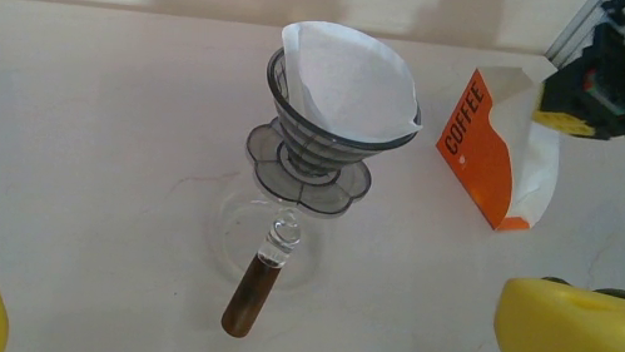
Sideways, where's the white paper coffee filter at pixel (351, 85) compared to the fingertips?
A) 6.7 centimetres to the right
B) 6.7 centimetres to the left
A
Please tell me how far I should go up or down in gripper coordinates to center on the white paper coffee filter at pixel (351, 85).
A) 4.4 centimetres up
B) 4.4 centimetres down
B
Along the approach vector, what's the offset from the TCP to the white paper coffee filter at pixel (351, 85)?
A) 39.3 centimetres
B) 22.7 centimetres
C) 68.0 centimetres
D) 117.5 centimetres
B
